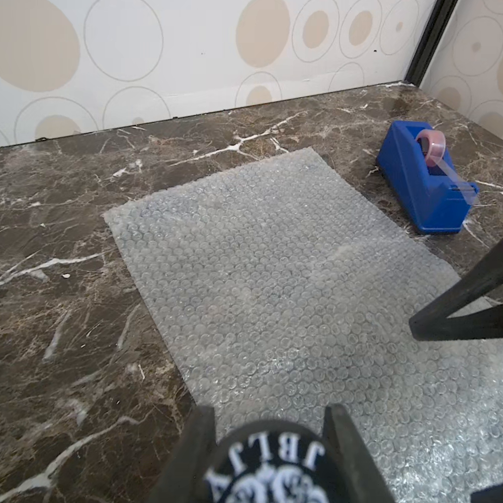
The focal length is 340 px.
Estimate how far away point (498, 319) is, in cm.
19.5
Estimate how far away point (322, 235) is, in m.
0.403
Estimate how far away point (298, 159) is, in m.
0.485
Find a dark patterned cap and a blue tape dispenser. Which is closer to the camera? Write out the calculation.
Dark patterned cap: pixel (271, 475), depth: about 6.4 cm
Blue tape dispenser: pixel (425, 186), depth: about 41.8 cm
Comparison: 6.4 < 41.8
Closer to the camera: dark patterned cap
